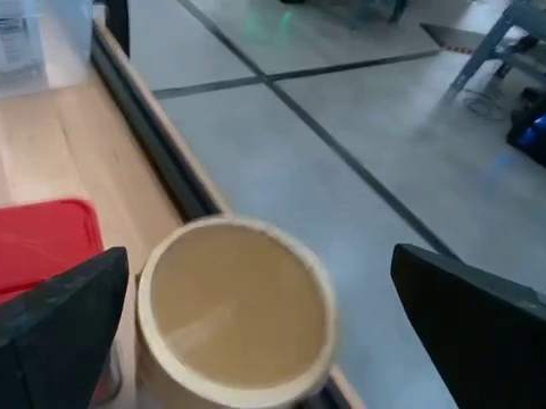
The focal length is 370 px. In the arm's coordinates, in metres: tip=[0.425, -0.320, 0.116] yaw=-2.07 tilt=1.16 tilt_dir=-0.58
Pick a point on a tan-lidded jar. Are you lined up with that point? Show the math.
Tan-lidded jar: at (238, 318)
Spot straight below the gripper: (254, 277)
Error right in the picture ≈ -0.004 m
Error up in the picture ≈ -0.011 m
Picture right, in the arm's axes = (cos(yaw), sin(yaw)) = (cos(-2.07), sin(-2.07)) = (-0.479, -0.878)
Picture up, in the arm's axes = (-sin(yaw), cos(yaw)) = (0.878, -0.479)
Move = error right × picture right + error up × picture up = -0.004 × (-0.479, -0.878) + (-0.011) × (0.878, -0.479) = (-0.008, 0.009) m
Goal = tip + move = (0.425, -0.320) + (-0.008, 0.009) = (0.417, -0.311) m
Length of the move = √((-0.008)² + 0.009²) = 0.012 m
Lined up (within 0.02 m)? 0.012 < 0.02, so yes
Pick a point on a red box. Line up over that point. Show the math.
Red box: at (29, 240)
Spot straight below the gripper: (254, 277)
Error right in the picture ≈ -0.077 m
Error up in the picture ≈ 0.023 m
Picture right, in the arm's axes = (cos(yaw), sin(yaw)) = (cos(-2.07), sin(-2.07)) = (-0.479, -0.878)
Picture up, in the arm's axes = (-sin(yaw), cos(yaw)) = (0.878, -0.479)
Move = error right × picture right + error up × picture up = -0.077 × (-0.479, -0.878) + 0.023 × (0.878, -0.479) = (0.057, 0.057) m
Goal = tip + move = (0.425, -0.320) + (0.057, 0.057) = (0.482, -0.263) m
Length of the move = √(0.057² + 0.057²) = 0.081 m
Lined up before moving (within 0.02 m)? 0.081 ≥ 0.02, so no
